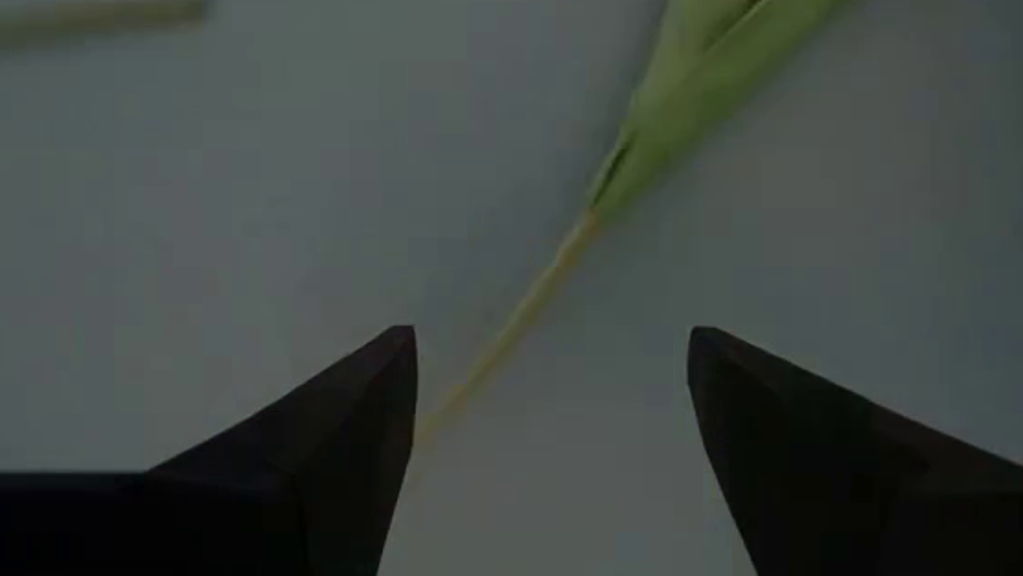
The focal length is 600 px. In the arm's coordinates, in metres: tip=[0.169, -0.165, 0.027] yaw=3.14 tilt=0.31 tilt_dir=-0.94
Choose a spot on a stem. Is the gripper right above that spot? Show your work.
Stem: at (499, 348)
Spot straight below the gripper: (574, 306)
Gap right in the picture ≈ -0.018 m
Gap up in the picture ≈ -0.012 m
Picture right, in the arm's axes = (cos(yaw), sin(yaw)) = (cos(3.14), sin(3.14)) = (-1.000, 0.002)
Picture up, in the arm's axes = (-sin(yaw), cos(yaw)) = (-0.002, -1.000)
Move = gap right × picture right + gap up × picture up = -0.018 × (-1.000, 0.002) + (-0.012) × (-0.002, -1.000) = (0.018, 0.012) m
Goal = tip + move = (0.169, -0.165) + (0.018, 0.012) = (0.187, -0.153) m
Length of the move = √(0.018² + 0.012²) = 0.022 m
Lined up (within 0.02 m)? 0.022 ≥ 0.02, so no
